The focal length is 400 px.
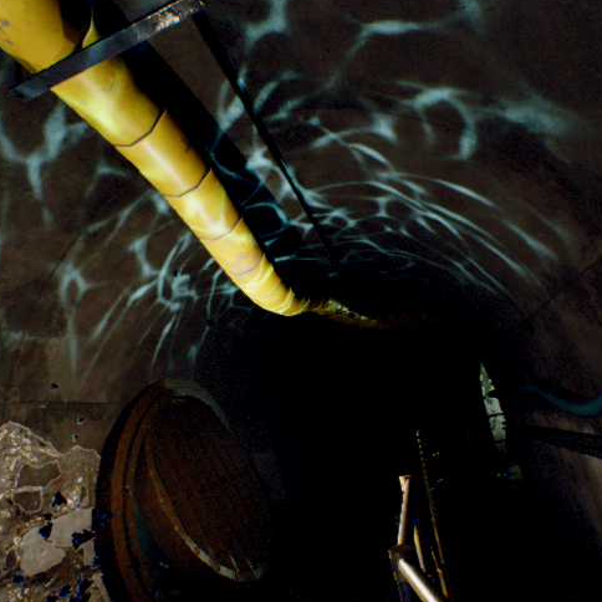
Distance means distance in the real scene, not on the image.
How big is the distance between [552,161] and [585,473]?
2927 mm

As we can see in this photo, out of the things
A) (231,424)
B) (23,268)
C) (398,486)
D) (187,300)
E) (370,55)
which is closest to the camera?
(370,55)

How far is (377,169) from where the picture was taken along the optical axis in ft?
11.5

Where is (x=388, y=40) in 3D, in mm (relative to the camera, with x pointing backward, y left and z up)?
(-2246, -444, 1337)

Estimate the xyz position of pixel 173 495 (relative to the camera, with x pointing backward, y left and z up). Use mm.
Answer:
(-4190, 1438, -2190)

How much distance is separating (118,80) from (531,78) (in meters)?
1.96

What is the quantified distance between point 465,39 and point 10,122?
2591mm

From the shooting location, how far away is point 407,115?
2721mm

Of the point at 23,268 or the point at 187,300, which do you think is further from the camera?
the point at 187,300

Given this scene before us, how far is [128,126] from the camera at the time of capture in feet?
7.36

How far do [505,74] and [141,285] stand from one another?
358cm

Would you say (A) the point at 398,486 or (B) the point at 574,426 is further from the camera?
(A) the point at 398,486

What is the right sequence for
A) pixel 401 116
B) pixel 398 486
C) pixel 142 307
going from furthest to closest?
pixel 398 486
pixel 142 307
pixel 401 116

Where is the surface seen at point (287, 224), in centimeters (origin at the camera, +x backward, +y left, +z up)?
(-440, 16, 80)

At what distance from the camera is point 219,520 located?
468 centimetres

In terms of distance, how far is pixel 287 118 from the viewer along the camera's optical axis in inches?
121

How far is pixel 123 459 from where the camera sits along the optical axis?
158 inches

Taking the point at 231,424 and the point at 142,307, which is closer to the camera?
the point at 142,307

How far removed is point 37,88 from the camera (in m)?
1.96

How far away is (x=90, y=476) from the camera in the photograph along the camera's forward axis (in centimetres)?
379

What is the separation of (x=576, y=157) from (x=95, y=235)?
3417 millimetres

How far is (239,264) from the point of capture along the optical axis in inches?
134

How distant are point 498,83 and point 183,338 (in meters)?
4.42
